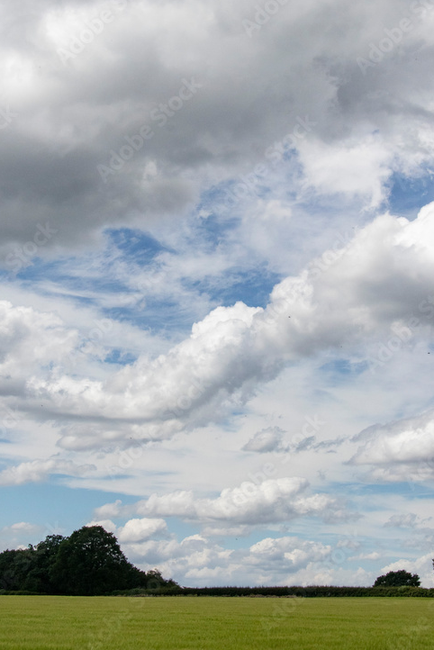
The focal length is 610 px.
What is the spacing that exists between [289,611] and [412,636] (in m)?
22.3

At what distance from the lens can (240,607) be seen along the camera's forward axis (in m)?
54.6

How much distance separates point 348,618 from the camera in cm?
3593

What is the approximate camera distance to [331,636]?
23898 mm

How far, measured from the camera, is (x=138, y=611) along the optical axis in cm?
4219

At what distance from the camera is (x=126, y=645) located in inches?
748

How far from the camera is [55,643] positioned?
1916 cm

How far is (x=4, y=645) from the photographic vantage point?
18076mm

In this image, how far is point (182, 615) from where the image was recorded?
124 ft

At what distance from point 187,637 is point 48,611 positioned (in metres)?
20.7

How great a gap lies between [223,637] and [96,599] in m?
62.2

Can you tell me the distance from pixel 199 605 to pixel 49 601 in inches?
604

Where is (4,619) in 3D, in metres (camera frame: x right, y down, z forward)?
(-10.62, 14.73, 30.40)

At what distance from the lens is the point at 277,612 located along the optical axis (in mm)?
43493

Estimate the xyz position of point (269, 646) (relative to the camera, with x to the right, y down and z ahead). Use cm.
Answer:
(163, 1011, 1942)

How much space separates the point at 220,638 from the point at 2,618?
48.8 ft

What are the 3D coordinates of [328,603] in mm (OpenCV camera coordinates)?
(12090, 30602, 68017)
